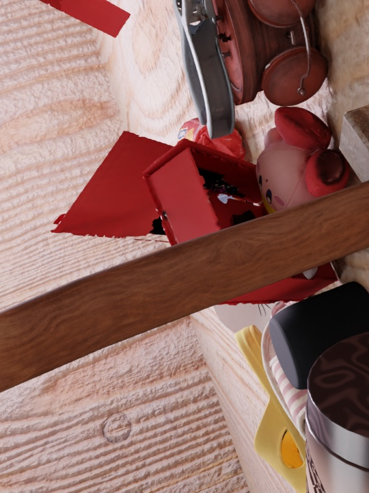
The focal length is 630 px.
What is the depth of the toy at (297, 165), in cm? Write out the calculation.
Endpoints: (279, 107), (279, 211)
Physical size ≈ 9.8 cm
Size in the image = 211 − 107 = 104 px
Distance = focal length × physical size / size in the image = 630 × 9.8 / 104 = 59.4 cm
